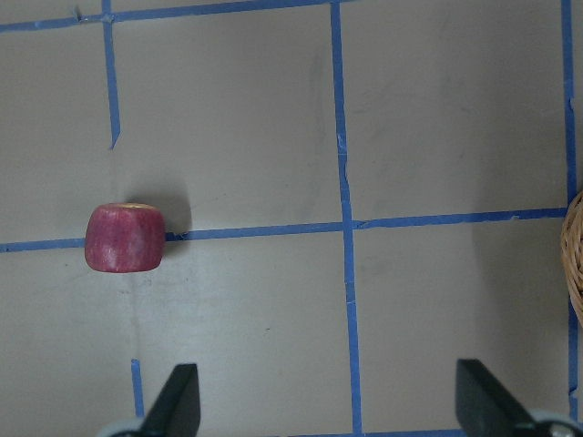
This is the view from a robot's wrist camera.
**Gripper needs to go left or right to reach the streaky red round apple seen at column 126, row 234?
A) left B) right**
A) left

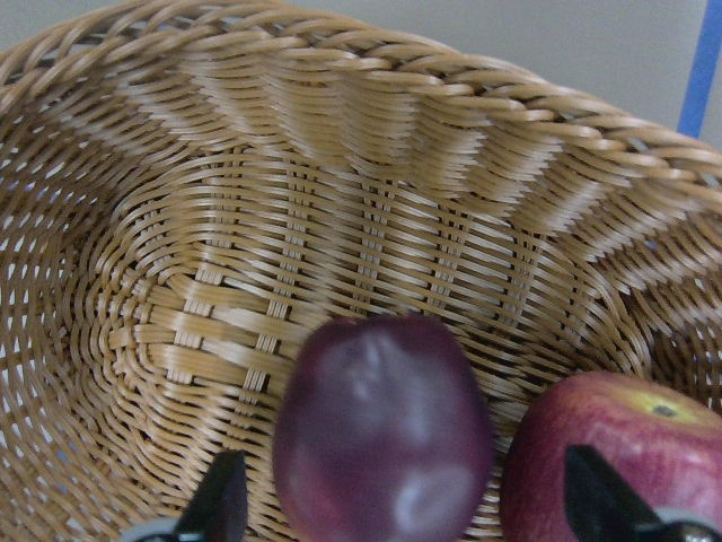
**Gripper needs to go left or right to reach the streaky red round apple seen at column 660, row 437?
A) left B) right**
B) right

